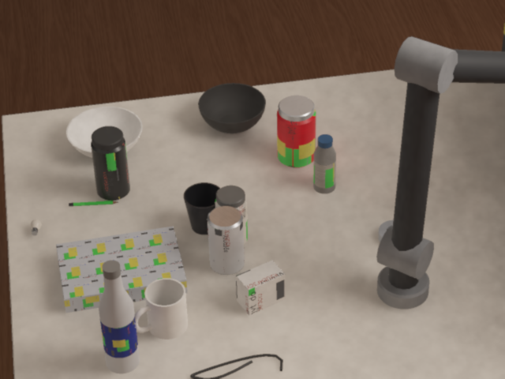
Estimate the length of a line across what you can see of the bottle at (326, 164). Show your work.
Physical span: about 4.4 cm
Edge pixels: (313, 164), (335, 164)
Span in the image = 335 - 313 = 22 px
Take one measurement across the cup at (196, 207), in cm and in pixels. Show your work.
Physical span: about 9.4 cm
Edge pixels: (192, 229), (203, 182)
Span in the image = sqrt((203 - 192)^2 + (229 - 182)^2) = 48 px
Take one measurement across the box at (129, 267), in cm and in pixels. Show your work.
Physical span: about 22.4 cm
Edge pixels: (61, 278), (180, 260)
Span in the image = sqrt((180 - 61)^2 + (278 - 260)^2) = 120 px
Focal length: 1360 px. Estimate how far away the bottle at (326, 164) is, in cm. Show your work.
Distance = focal length * physical span / span in the image = 1360 * 4.4 / 22 = 272.0 cm
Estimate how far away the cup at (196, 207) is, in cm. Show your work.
Distance = focal length * physical span / span in the image = 1360 * 9.4 / 48 = 266.3 cm
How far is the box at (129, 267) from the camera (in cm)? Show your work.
Distance = focal length * physical span / span in the image = 1360 * 22.4 / 120 = 253.9 cm
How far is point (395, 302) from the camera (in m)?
2.471
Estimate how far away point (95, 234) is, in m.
2.658
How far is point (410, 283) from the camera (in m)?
2.467
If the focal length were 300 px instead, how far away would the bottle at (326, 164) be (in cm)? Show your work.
Distance = focal length * physical span / span in the image = 300 * 4.4 / 22 = 60.0 cm
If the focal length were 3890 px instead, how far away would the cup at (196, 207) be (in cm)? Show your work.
Distance = focal length * physical span / span in the image = 3890 * 9.4 / 48 = 761.8 cm
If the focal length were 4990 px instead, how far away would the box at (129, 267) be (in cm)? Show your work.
Distance = focal length * physical span / span in the image = 4990 * 22.4 / 120 = 931.5 cm
